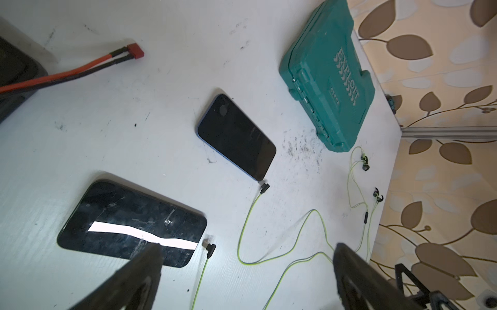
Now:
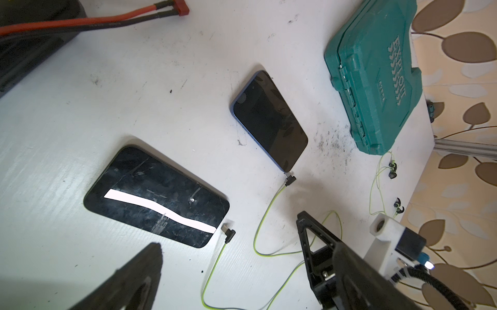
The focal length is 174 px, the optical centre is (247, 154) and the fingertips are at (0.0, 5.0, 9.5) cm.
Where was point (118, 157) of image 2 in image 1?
[89, 193]
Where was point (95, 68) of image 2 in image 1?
[58, 115]
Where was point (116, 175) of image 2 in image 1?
[88, 210]
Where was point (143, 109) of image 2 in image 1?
[110, 145]
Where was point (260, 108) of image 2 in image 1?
[224, 127]
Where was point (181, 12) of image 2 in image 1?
[137, 55]
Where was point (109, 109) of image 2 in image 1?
[76, 150]
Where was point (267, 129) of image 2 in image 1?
[235, 144]
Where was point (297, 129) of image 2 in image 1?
[263, 140]
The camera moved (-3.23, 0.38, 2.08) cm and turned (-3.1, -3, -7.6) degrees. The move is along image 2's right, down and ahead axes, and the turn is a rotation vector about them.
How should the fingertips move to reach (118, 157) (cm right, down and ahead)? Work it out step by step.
Match in image 1: (89, 193)
Lens distortion: small
With the camera's turn undone = (89, 193) rotated by (3.1, 3, 7.6) degrees = (103, 162)
Parallax in x = 103 - 118 = -15 px
Pixels from centre = 103 - 247 = -144 px
Depth = (focal length * move right - pixels from centre * move ahead) / parallax = (174 * (-3.23) - (-144) * 2.08) / (-15) = (-562.02 - (-299.52)) / (-15) = -262.5 / (-15) = 17.5 cm
Right of the camera = (x - centre x) * depth / focal length = (118 - 247) * 17.5 / 174 = -13.0 cm
Down from the camera = (y - centre y) * depth / focal length = (157 - 154) * 17.5 / 174 = 0.3 cm
Offset = (right, down, depth) - fingertips = (-13.0, 0.3, 17.5) - (0.0, 5.0, 9.5) = (-13.0, -4.7, 8.0) cm
Between the fingers? no
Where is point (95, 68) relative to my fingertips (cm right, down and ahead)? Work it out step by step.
Match in image 1: (58, 115)
Lens distortion: small, but non-square pixels can throw off triangulation
Depth by eye ~ 15.2 cm
Right of the camera ~ -13.4 cm
Down from the camera ~ -7.1 cm
Offset = (right, down, depth) - fingertips = (-13.4, -7.1, 15.2) - (0.0, 5.0, 9.5) = (-13.4, -12.1, 5.7) cm
Between the fingers? no
